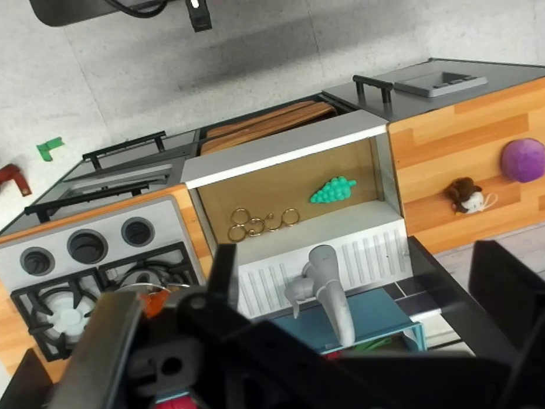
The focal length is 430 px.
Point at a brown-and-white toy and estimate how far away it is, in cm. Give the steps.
Position in the image: (464, 195)
Endpoints: (456, 179), (475, 212)
Apparent span = √((475 - 456)² + (212 - 179)²) = 38 px
Actual span ≈ 6.0 cm
Depth = focal length × actual span / apparent span = 430 × 6.0 / 38 = 67.9 cm
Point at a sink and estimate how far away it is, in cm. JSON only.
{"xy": [284, 147], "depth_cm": 74.6}
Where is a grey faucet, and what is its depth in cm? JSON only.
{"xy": [324, 279], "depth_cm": 60.7}
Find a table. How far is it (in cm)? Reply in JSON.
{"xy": [437, 143], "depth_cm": 67.5}
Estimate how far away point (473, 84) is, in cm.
73.4
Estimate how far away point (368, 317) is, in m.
0.660
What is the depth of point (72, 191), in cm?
89.2
